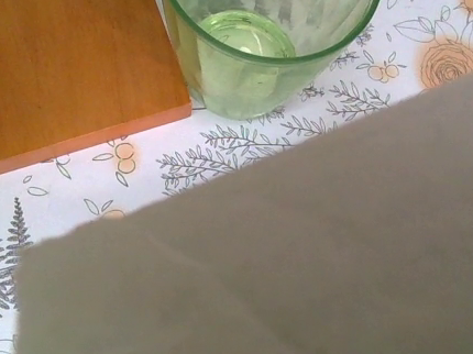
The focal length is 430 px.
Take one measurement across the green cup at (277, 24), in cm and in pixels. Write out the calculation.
Actual size ≈ 7.2 cm
Edges: (167, 24), (365, 24)
Size in the image = 365 - 167 = 198 px
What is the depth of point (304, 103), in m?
0.24
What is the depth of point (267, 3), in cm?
22.6
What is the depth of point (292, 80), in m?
0.17
